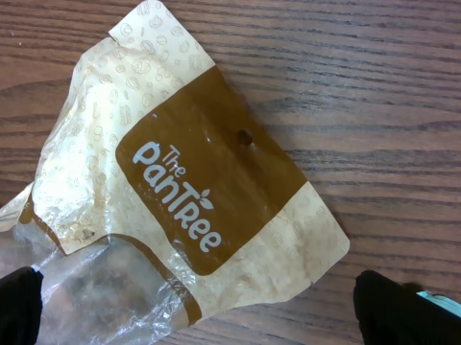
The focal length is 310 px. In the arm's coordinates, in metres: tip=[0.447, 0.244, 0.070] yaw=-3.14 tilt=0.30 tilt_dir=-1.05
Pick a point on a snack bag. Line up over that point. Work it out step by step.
Snack bag: at (173, 226)
Spot straight below the gripper: (220, 234)
Offset right in the image ~ -0.021 m
Offset up in the image ~ 0.003 m
Image right, in the arm's axes = (cos(yaw), sin(yaw)) = (cos(-3.14), sin(-3.14)) = (-1.000, -0.002)
Image up, in the arm's axes = (-sin(yaw), cos(yaw)) = (0.002, -1.000)
Move = offset right * image right + offset up * image up = -0.021 * (-1.000, -0.002) + 0.003 * (0.002, -1.000) = (0.021, -0.003) m
Target = tip + move = (0.447, 0.244) + (0.021, -0.003) = (0.468, 0.241) m
Distance to move = sqrt(0.021**2 + (-0.003)**2) = 0.021 m
Already lined up (within 0.02 m)? 0.021 >= 0.02, so no
